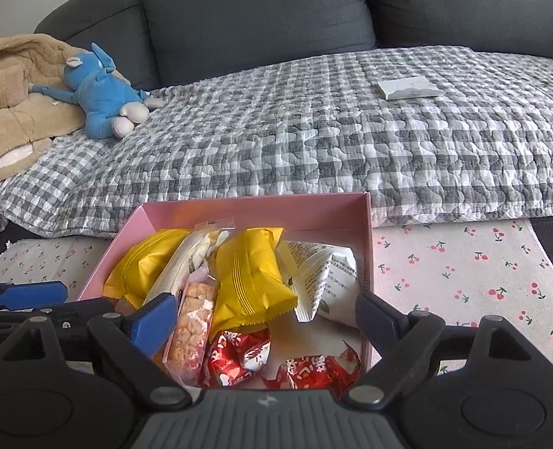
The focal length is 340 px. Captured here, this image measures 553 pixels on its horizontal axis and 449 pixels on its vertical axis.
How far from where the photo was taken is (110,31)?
2.521ft

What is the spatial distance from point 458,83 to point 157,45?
0.729m

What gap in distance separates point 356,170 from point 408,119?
9.2 centimetres

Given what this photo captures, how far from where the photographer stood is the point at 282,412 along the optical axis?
0.173 feet

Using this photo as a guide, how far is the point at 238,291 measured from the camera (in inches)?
9.31

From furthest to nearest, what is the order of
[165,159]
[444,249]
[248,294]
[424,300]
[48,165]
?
1. [48,165]
2. [165,159]
3. [444,249]
4. [424,300]
5. [248,294]

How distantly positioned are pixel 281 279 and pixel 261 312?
0.128 ft

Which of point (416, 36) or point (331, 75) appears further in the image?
point (416, 36)

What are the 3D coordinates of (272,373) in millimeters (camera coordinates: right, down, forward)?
(-2, 110, 231)

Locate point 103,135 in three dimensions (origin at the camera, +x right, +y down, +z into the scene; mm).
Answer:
(-369, -190, 638)

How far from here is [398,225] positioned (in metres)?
0.331

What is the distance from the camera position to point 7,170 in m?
0.571

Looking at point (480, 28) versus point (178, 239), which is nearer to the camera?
point (178, 239)

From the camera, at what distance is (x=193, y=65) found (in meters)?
0.754

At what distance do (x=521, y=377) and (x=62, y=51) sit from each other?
112.0 centimetres

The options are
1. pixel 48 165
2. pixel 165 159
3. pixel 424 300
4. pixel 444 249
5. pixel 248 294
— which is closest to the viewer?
pixel 248 294

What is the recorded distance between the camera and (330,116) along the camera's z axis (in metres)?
0.387

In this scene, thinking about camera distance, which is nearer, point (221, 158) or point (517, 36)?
point (221, 158)

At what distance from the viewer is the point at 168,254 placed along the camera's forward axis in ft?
0.976

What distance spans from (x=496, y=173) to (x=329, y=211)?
185mm

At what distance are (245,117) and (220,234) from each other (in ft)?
0.816

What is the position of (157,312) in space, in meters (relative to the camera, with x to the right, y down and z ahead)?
(-0.043, 0.032, 0.114)

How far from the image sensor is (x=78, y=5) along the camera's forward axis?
2.560 ft
